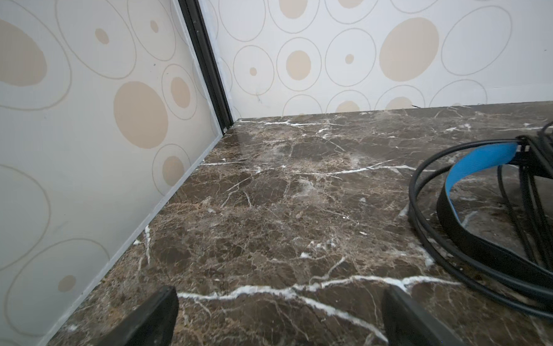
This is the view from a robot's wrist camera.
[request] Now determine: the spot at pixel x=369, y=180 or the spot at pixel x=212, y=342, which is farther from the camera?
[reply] the spot at pixel x=369, y=180
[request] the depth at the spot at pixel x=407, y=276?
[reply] 0.186 m
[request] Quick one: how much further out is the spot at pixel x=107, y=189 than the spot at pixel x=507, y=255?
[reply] 0.163 m
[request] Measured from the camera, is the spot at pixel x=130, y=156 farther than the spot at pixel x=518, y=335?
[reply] yes
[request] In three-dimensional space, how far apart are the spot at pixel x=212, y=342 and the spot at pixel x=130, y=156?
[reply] 0.299 m
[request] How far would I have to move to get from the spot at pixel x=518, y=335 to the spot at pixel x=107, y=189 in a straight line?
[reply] 0.462 m
